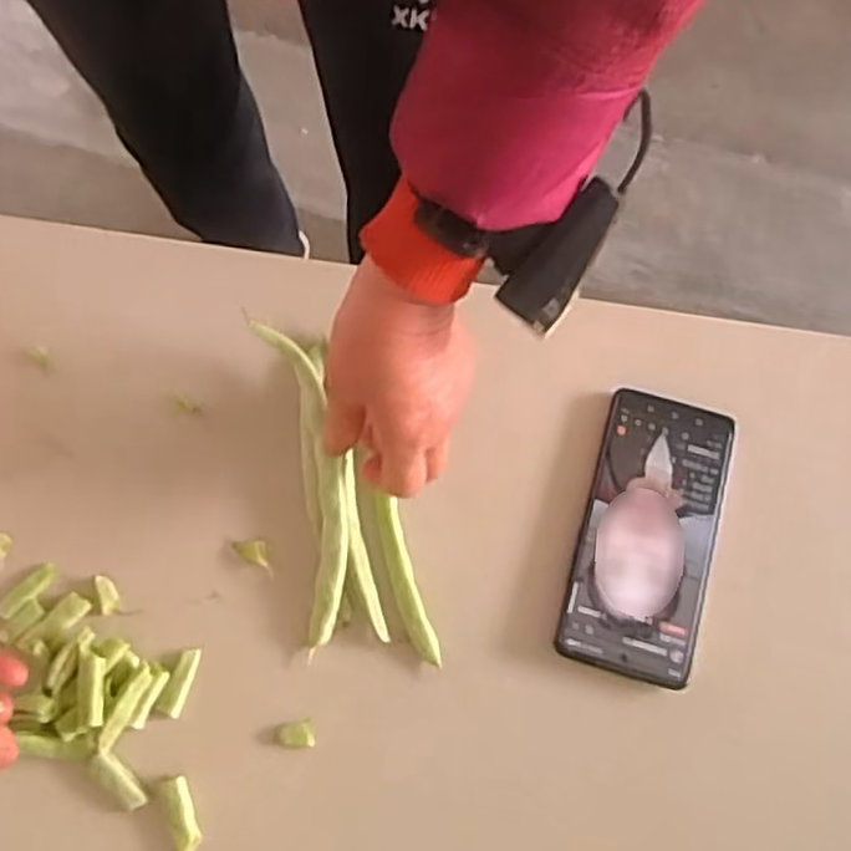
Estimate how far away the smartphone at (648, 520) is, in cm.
50.5
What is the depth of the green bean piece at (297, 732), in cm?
47.5
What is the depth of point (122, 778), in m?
0.46
